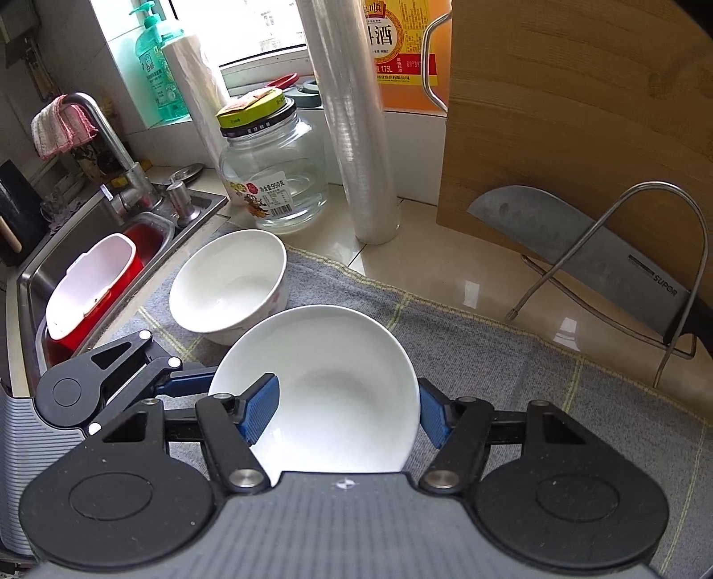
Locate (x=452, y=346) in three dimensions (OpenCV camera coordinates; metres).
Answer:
(0.080, 0.029, 0.235)

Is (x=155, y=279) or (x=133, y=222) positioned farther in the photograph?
(x=133, y=222)

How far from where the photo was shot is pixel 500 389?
20.7cm

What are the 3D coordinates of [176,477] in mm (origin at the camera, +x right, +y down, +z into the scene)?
(-33, 33, 53)

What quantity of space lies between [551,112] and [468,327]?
0.165 meters

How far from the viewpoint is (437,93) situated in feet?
0.804

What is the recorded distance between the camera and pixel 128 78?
0.448 meters

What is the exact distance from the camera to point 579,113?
0.134 m

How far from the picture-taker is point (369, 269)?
302 mm

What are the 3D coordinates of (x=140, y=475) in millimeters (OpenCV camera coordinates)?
(-41, 34, 51)

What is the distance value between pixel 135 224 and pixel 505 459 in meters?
0.626

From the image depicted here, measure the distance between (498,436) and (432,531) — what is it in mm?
47

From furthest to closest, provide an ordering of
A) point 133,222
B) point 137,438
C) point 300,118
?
point 133,222, point 300,118, point 137,438

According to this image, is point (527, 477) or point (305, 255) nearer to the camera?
point (527, 477)

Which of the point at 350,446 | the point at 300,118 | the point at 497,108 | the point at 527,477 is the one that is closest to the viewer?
the point at 527,477

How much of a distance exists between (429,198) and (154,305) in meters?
0.326

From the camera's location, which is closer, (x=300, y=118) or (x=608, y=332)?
(x=608, y=332)

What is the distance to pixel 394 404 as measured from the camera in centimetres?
13.7

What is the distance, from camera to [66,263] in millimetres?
582

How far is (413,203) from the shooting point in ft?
1.143

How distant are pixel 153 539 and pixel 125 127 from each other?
2.923 ft

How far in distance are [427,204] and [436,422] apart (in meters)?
0.292

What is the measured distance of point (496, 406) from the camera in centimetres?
20.0
